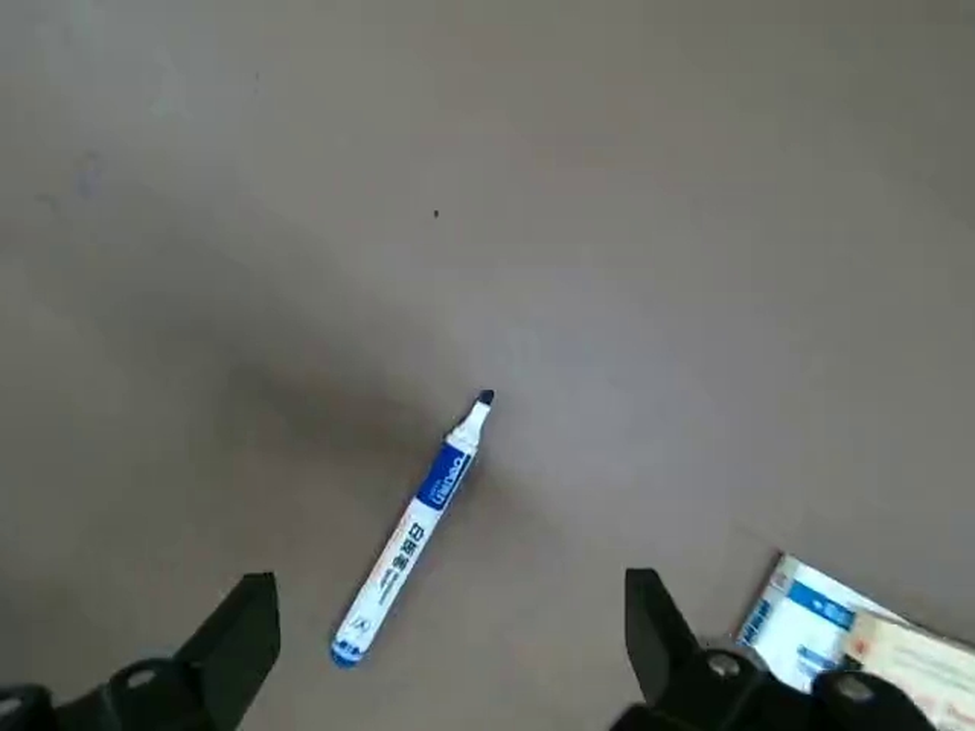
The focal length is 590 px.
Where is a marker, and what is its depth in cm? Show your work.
Pixel: (360, 625)
Opposite edges: (338, 665), (491, 391)
Span in the image = √((491 - 338)² + (665 - 391)²) = 314 px
True span ≈ 13.7 cm
Depth = focal length × true span / span in the image = 590 × 13.7 / 314 = 25.7 cm
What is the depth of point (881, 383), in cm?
28.5
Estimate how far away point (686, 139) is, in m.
0.28
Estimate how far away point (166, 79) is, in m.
0.27
